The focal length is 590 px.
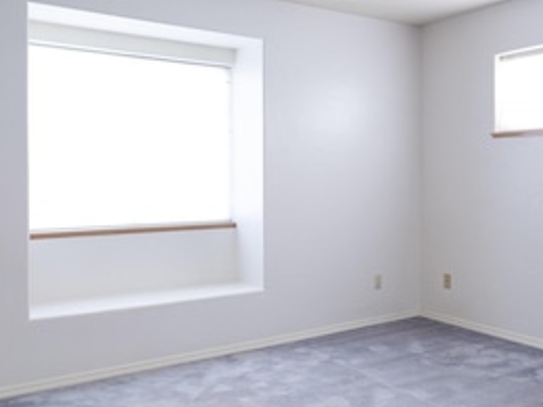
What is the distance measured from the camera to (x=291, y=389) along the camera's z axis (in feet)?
11.0

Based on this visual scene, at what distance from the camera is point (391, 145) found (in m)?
4.86

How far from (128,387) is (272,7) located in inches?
106

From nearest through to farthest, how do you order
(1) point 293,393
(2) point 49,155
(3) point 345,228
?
(1) point 293,393 < (2) point 49,155 < (3) point 345,228

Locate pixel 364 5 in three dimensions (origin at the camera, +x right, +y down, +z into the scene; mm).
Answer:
(702, -1481, 4312)

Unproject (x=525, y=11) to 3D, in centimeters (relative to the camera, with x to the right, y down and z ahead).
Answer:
(181, -137, 407)

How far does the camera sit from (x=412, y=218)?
499 centimetres

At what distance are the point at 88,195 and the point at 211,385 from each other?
5.12 ft

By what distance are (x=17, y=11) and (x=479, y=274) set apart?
3.64m

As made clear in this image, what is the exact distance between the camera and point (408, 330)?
14.9ft

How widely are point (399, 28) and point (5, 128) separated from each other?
10.3 ft

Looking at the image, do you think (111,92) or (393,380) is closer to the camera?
(393,380)

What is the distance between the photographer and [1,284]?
3.32 m

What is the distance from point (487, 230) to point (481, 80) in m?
1.15

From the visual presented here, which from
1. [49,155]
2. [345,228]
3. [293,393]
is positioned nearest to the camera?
[293,393]

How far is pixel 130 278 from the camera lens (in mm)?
4204

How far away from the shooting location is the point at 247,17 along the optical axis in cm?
412

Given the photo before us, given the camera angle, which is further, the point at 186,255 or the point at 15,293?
the point at 186,255

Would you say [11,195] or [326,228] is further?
[326,228]

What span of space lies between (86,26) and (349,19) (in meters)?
1.98

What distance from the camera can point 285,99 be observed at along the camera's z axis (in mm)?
4329

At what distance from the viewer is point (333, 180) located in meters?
4.58

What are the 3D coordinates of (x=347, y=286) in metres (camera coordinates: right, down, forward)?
(0.61, 0.65, 4.67)
